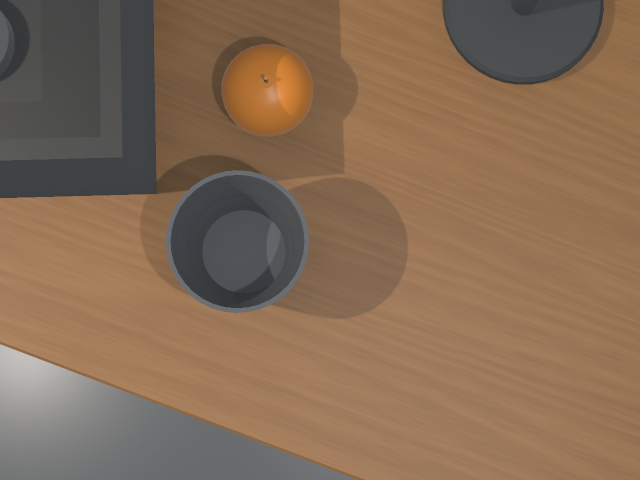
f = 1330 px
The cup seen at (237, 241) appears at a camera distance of 931 mm.
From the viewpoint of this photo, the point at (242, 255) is 931 mm away.
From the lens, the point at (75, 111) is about 940 mm away.
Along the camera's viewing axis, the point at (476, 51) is 934 mm out.
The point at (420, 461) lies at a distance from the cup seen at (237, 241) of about 199 mm.
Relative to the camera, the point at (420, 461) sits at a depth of 922 mm.
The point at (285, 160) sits 941 mm from the camera.
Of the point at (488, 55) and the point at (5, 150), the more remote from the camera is the point at (488, 55).
